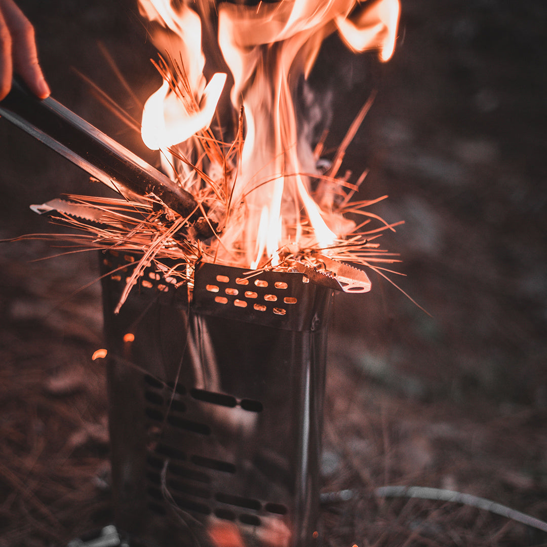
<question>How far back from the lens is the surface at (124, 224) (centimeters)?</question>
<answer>29.5 centimeters</answer>
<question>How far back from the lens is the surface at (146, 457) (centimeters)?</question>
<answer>31.3 centimeters</answer>
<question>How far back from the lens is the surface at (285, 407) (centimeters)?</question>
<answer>27.1 centimeters</answer>
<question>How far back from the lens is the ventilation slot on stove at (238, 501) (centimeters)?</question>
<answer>29.3 centimeters</answer>
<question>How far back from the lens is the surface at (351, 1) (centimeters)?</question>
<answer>31.7 centimeters</answer>
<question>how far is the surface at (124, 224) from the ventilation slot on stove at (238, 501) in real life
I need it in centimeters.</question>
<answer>17.5 centimeters</answer>
